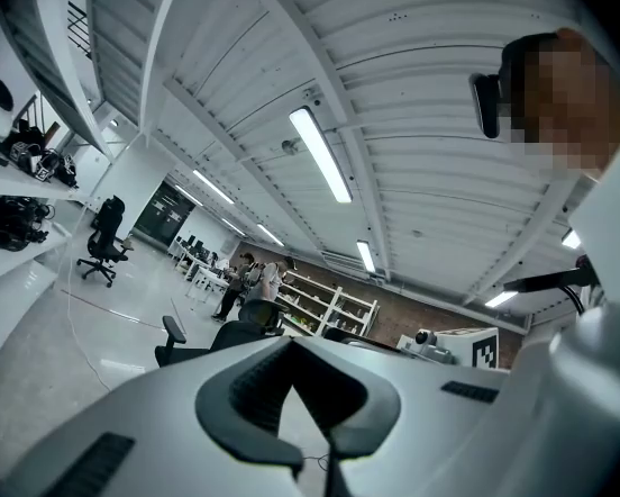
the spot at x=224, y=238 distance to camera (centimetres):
468.0
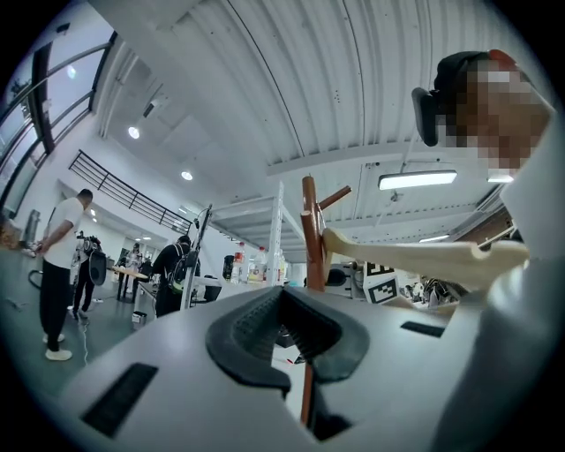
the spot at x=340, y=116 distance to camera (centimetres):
102.5
